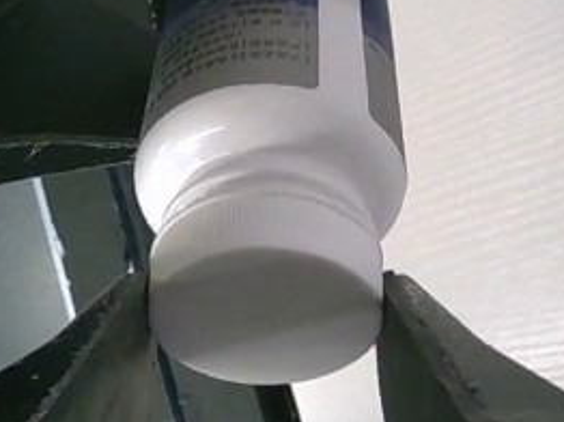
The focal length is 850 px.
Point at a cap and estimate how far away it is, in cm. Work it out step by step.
Pixel: (268, 285)
Opposite edges: (149, 289), (382, 289)
Span in pixels = 382 - 149 = 233 px
True span: about 3.7 cm
Depth = focal length * true span / span in pixels = 850 * 3.7 / 233 = 13.5 cm
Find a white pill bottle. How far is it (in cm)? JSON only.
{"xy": [272, 173], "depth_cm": 13.7}
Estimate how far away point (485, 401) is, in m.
0.087
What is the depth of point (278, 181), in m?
0.136
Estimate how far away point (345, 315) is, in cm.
13.5
